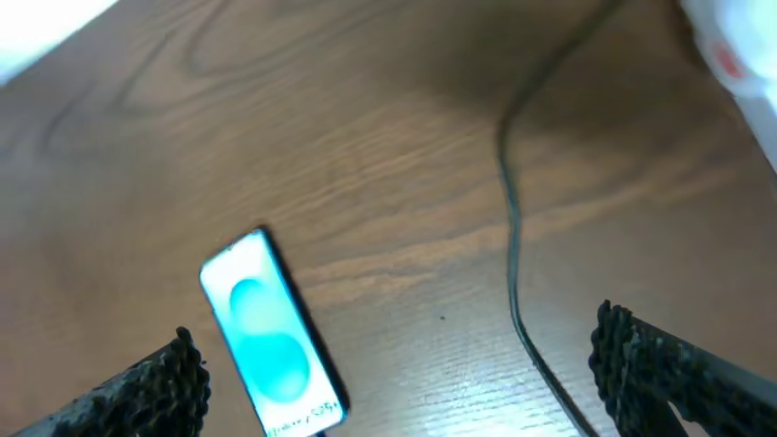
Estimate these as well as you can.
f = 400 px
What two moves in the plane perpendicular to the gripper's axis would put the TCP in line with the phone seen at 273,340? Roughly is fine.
left by 3 inches, then down by 6 inches
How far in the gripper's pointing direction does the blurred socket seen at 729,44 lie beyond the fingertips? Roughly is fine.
5 inches
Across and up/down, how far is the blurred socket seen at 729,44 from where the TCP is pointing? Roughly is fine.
right by 6 inches, then up by 3 inches
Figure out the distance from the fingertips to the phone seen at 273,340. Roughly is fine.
9 inches
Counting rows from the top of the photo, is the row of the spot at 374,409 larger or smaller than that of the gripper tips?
larger
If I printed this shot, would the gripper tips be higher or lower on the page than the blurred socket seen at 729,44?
lower
